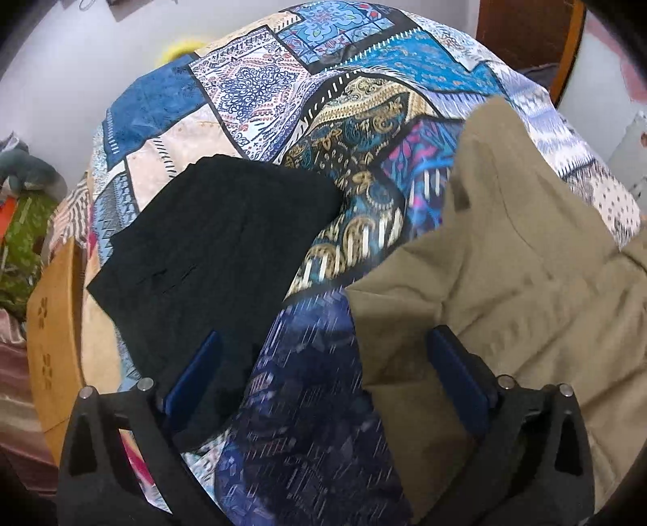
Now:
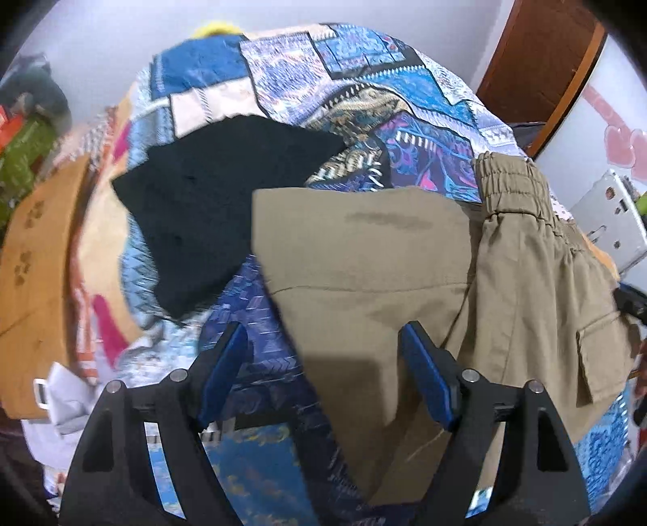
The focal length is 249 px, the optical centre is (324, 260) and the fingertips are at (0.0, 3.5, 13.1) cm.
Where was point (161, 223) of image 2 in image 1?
[145, 340]
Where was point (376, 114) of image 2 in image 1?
[376, 127]
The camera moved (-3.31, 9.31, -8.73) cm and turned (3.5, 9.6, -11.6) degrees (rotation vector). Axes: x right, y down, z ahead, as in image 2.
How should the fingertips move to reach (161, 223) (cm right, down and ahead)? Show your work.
In image 1: (145, 340)
Lens distortion: too large to triangulate
Depth ≈ 23.3 cm
Right of the camera ≈ -18.2 cm
Down from the camera ≈ -4.2 cm
Offset = (right, down, depth) - fingertips = (-18.2, -4.2, 23.3) - (0.0, 3.5, 13.1) = (-18.2, -7.7, 10.2) cm
If I closed now, would that point be between the fingertips? no
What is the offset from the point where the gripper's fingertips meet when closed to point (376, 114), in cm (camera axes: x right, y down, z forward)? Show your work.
In image 1: (376, 127)
Lens distortion: too large to triangulate
Depth ≈ 24.7 cm
Right of the camera ≈ 5.9 cm
Down from the camera ≈ -16.9 cm
Offset = (right, down, depth) - fingertips = (5.9, -16.9, 24.7) - (0.0, 3.5, 13.1) = (5.9, -20.4, 11.6) cm
If I closed now, would that point be between the fingertips? no
